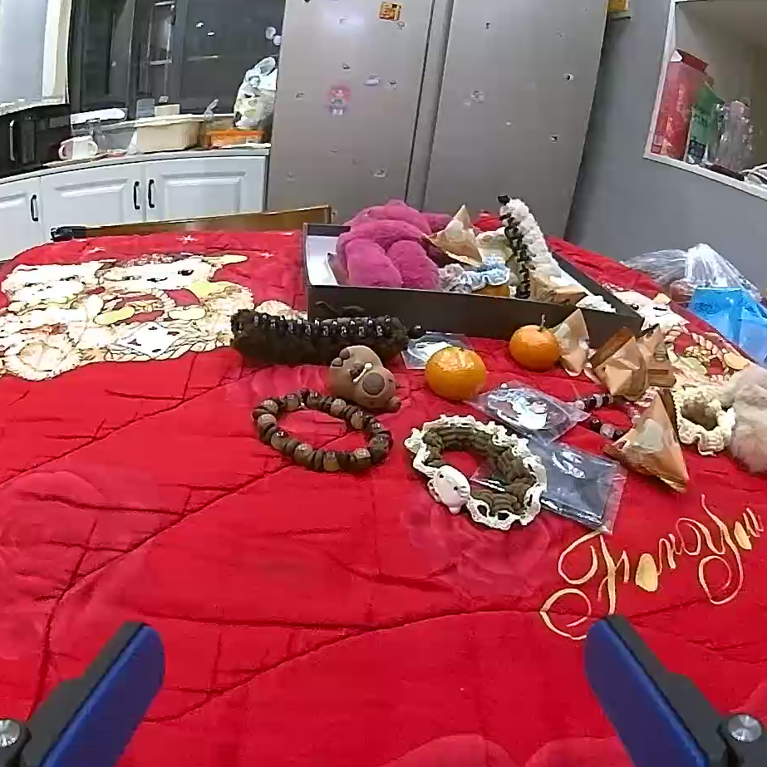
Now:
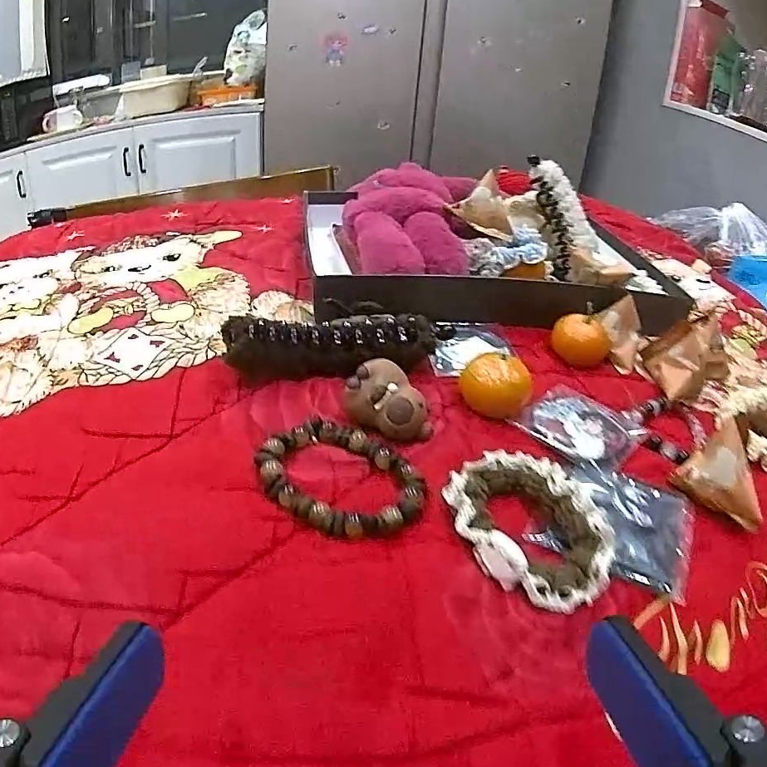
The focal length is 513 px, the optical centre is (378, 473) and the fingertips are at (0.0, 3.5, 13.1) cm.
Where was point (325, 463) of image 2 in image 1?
[310, 422]
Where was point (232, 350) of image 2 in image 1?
[238, 336]
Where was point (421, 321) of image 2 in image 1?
[396, 322]
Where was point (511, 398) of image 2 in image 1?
[467, 382]
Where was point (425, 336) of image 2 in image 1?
[398, 333]
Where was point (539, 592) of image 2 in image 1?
[480, 512]
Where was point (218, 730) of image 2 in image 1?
[206, 599]
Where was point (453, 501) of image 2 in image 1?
[412, 447]
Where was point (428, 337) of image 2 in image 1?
[400, 335]
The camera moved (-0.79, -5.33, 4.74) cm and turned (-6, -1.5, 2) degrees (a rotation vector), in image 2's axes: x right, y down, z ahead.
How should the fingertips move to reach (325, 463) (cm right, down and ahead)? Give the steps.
In image 1: (310, 422)
Lens distortion: small
Without the rotation = (310, 422) rotated by (6, 1.5, -2) degrees = (320, 369)
Disparity in y = 369 - 463 = -94 px
Pixels from centre = 369 - 473 = -104 px
Depth = (focal length × move down - pixels from centre × move ahead) / disparity = (513 × (-5.33) - (-104) × 4.74) / (-94) = (-2734.29 - (-492.96)) / (-94) = -2241.33 / (-94) = 23.8 cm
Right of the camera = (x - centre x) × depth / focal length = (325 - 378) × 23.8 / 513 = -2.5 cm
Down from the camera = (y - centre y) × depth / focal length = (463 - 473) × 23.8 / 513 = -0.5 cm
Offset = (right, down, depth) - fingertips = (-2.5, -0.5, 23.8) - (0.0, 3.5, 13.1) = (-2.5, -4.0, 10.7) cm
Between the fingers? no
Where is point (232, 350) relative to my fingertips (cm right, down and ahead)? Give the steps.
In image 1: (238, 336)
Lens distortion: small
Without the rotation = (238, 336) rotated by (6, 1.5, -2) degrees = (242, 283)
Disparity in y = 283 - 350 = -67 px
Pixels from centre = 283 - 473 = -190 px
Depth = (focal length × move down - pixels from centre × move ahead) / disparity = (513 × (-5.33) - (-190) × 4.74) / (-67) = (-2734.29 - (-900.6)) / (-67) = -1833.69 / (-67) = 27.4 cm
Right of the camera ≈ -8.2 cm
Down from the camera ≈ -6.9 cm
Offset = (right, down, depth) - fingertips = (-8.2, -6.9, 27.4) - (0.0, 3.5, 13.1) = (-8.2, -10.4, 14.3) cm
Between the fingers? no
